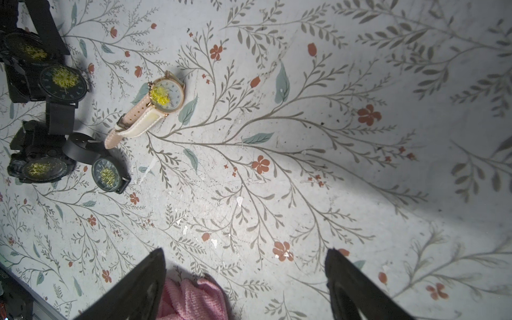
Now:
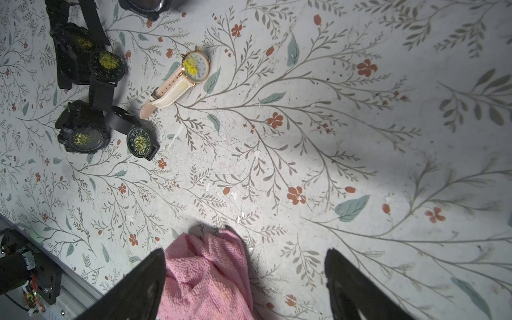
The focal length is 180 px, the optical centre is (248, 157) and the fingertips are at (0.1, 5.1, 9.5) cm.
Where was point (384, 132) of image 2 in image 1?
[385, 193]
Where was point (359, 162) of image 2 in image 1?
[355, 224]
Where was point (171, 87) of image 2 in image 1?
[138, 118]
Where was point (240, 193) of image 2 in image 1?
[221, 241]
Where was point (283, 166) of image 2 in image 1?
[269, 217]
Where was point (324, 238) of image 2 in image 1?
[312, 300]
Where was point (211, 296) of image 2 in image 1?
out of view
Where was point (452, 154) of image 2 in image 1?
[462, 227]
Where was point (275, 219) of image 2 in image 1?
[260, 274]
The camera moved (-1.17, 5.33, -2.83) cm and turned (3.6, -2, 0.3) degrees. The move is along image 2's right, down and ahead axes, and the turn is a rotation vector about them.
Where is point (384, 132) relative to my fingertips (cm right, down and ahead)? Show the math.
Same point in image 1: (385, 193)
Lens distortion: small
Without the rotation = (385, 193) rotated by (-3.6, 2, -0.3) degrees = (398, 205)
Shift in y = 205 - 132 = 73 px
Pixels from centre = 205 - 157 = 48 px
Depth = (focal length * move down - pixels from centre * move ahead) / shift = (180 * 5.33 - 48 * (-2.83)) / 73 = (959.4 - (-135.84)) / 73 = 1095.24 / 73 = 15.0 cm
Right of the camera ≈ 11.4 cm
Down from the camera ≈ -1.9 cm
Offset = (right, down, depth) - fingertips = (11.4, -1.9, 15.0) - (0.1, 5.1, 9.5) = (11.3, -7.0, 5.5) cm
Would the fingertips close on that exact spot? no
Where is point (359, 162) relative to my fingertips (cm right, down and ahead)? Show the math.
Same point in image 1: (355, 224)
Lens distortion: small
Without the rotation = (355, 224) rotated by (-3.6, 2, -0.3) degrees = (367, 238)
Shift in y = 238 - 162 = 76 px
Pixels from centre = 238 - 157 = 81 px
Depth = (focal length * move down - pixels from centre * move ahead) / shift = (180 * 5.33 - 81 * (-2.83)) / 76 = (959.4 - (-229.23)) / 76 = 1188.63 / 76 = 15.6 cm
Right of the camera = (x - centre x) * depth / focal length = (359 - 248) * 15.6 / 180 = 9.6 cm
Down from the camera = (y - centre y) * depth / focal length = (162 - 157) * 15.6 / 180 = 0.4 cm
Offset = (right, down, depth) - fingertips = (9.6, 0.4, 15.6) - (0.1, 5.1, 9.5) = (9.5, -4.7, 6.1) cm
Would the fingertips close on that exact spot? no
